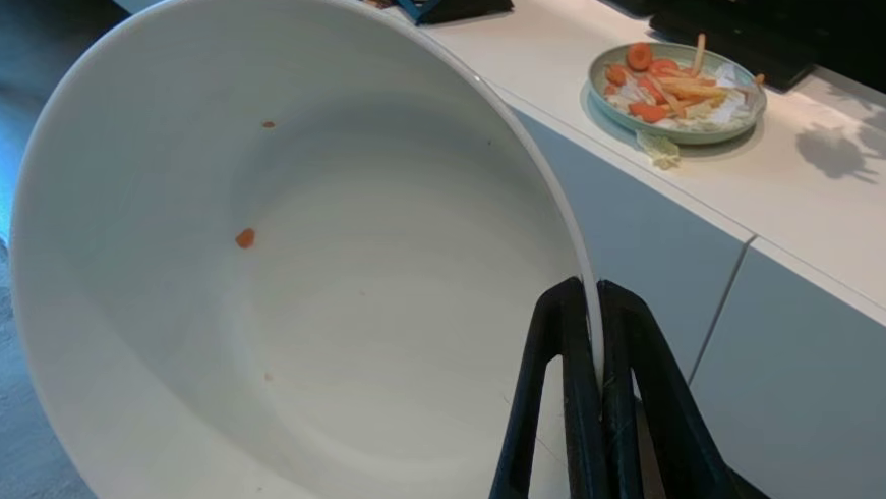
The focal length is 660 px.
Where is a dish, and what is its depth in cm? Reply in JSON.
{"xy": [714, 121], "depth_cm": 68.5}
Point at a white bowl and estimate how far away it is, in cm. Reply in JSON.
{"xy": [276, 379], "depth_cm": 17.9}
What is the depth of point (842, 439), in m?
0.630
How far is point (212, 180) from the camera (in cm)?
15.8
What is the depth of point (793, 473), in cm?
70.4
